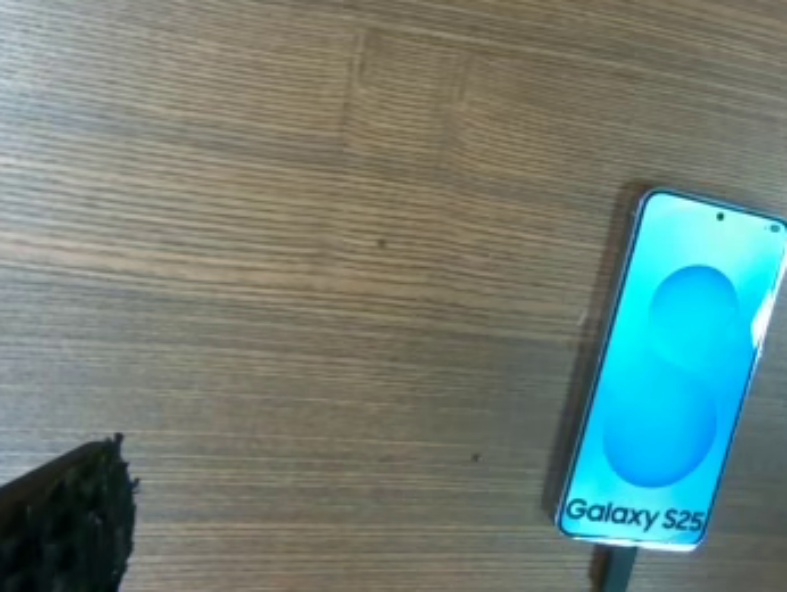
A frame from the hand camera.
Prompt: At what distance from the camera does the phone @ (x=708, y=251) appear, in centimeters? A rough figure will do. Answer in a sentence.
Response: The camera is separated from the phone @ (x=708, y=251) by 29 cm.

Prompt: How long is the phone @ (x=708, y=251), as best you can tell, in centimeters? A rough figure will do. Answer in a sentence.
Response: The real-world length of the phone @ (x=708, y=251) comes to approximately 15 cm.

